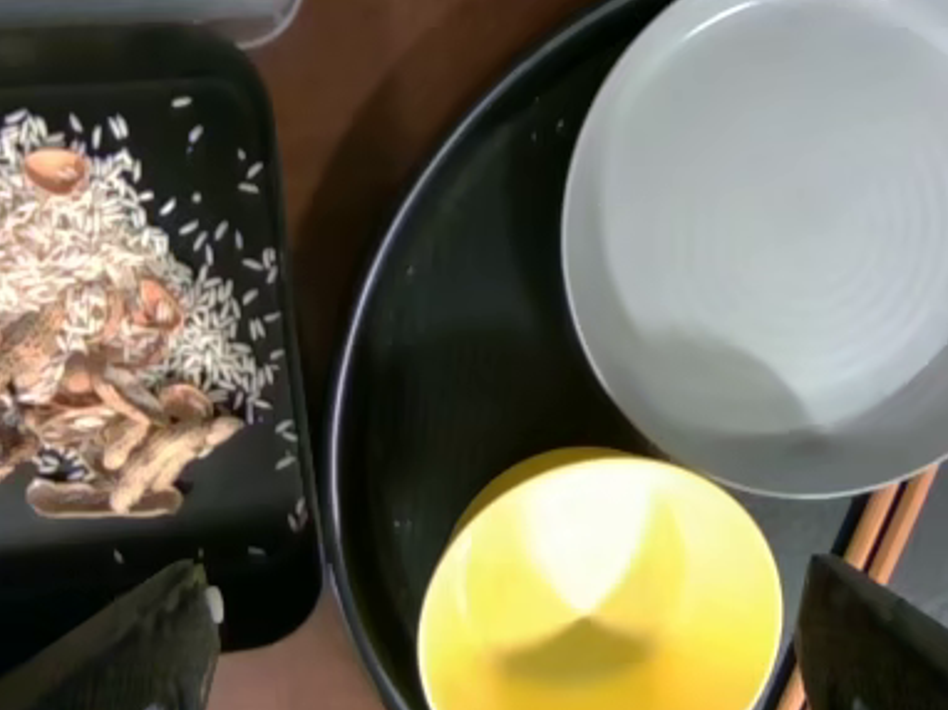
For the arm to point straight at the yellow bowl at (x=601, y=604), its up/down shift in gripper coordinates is 16.1 cm down.
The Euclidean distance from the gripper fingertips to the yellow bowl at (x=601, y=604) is 22.8 cm.
